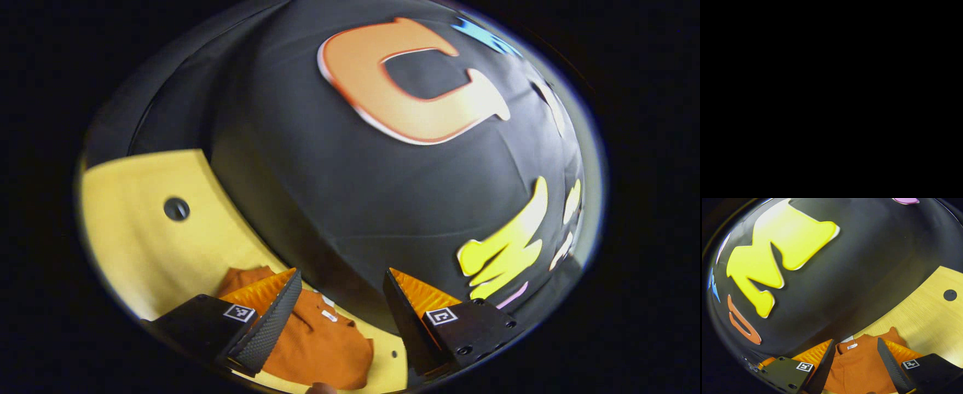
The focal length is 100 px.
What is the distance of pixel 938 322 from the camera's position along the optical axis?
16.4 centimetres

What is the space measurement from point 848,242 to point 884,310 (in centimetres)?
32.9

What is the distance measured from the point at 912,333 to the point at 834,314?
0.934ft

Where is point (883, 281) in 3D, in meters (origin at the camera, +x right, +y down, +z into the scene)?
(0.159, -0.055, 0.282)

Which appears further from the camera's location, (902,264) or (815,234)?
(902,264)

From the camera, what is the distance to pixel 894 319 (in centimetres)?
33.1

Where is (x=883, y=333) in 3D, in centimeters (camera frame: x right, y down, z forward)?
(18.2, 16.2, 30.8)

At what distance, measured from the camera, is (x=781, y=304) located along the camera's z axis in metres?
0.277

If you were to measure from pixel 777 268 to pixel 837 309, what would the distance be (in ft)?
0.767

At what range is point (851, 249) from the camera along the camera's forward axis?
212 mm

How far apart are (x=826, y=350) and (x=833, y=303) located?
0.687 feet

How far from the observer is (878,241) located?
201 mm

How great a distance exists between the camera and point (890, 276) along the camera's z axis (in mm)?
273

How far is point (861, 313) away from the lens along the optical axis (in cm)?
36.1

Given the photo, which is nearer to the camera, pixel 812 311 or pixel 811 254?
pixel 811 254

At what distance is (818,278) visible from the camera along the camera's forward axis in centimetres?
25.0

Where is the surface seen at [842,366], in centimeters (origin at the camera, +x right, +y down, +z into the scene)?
(1.8, 34.6, 33.3)

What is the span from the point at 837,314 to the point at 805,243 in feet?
0.881

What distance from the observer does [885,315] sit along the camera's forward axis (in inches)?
15.01

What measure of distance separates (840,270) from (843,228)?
0.392 feet

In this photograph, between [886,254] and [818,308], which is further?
[818,308]
